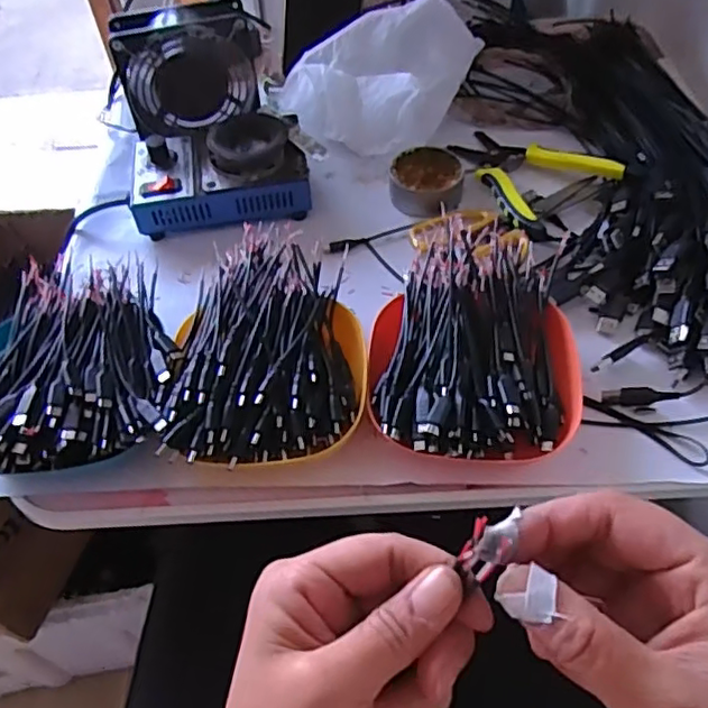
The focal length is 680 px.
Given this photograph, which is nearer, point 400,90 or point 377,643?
point 377,643

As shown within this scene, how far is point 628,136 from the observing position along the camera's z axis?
60.9cm

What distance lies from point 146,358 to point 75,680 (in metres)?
0.601

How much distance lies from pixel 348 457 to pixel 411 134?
1.111ft

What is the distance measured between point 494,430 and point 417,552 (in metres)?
0.181

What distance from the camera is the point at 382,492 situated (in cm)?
43.6

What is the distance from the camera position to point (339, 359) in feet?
1.544

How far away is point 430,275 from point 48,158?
133.8 centimetres

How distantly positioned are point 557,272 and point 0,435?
405 mm

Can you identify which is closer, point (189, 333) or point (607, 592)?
point (607, 592)

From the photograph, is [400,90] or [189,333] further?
[400,90]

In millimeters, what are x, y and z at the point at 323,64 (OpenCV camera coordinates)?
(-28, -269, 640)

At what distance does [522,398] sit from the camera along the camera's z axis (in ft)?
1.418

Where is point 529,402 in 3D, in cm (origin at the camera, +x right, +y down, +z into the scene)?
(11.0, 3.1, 43.0)

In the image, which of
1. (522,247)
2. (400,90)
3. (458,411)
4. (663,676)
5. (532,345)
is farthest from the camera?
(400,90)

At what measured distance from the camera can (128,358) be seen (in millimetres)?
458

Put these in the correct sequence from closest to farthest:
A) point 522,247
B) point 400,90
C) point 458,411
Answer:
point 458,411
point 522,247
point 400,90

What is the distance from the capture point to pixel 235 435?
41.6cm

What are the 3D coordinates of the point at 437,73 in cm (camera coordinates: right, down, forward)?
(7.4, -25.1, 62.0)

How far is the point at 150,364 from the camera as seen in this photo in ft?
1.480

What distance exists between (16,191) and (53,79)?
42.2 centimetres

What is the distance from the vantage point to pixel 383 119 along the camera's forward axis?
1.993 ft

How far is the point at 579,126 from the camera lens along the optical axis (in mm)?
629
